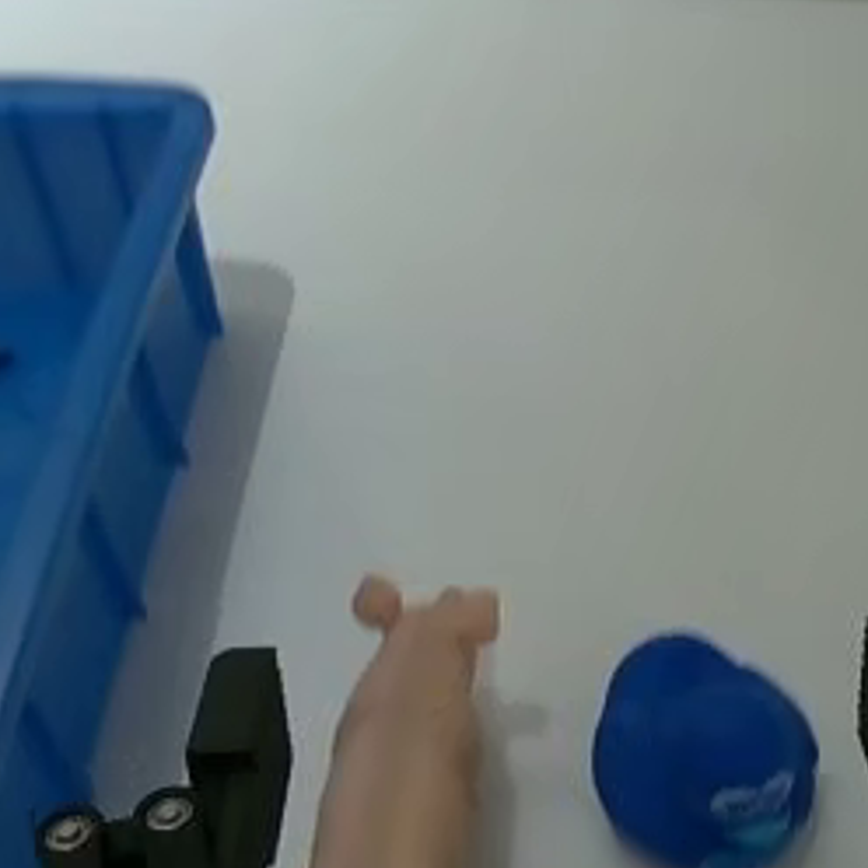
| the small blue toy est. width | 4.6cm |
| viewer distance to the small blue toy | 26.7cm |
